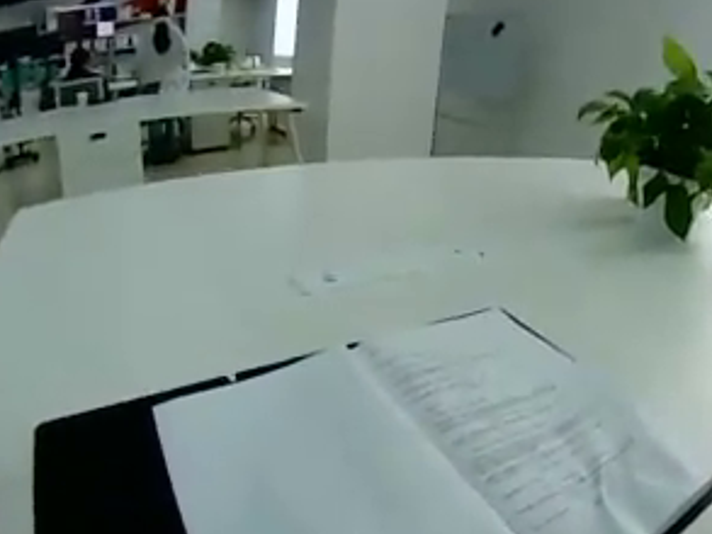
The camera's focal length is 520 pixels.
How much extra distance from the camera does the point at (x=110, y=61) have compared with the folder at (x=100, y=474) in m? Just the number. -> 3.98
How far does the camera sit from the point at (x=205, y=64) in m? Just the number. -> 5.42
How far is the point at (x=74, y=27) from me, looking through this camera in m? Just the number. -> 3.96
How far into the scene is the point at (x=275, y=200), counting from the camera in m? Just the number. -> 0.92
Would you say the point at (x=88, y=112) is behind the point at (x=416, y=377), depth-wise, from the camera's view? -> Yep
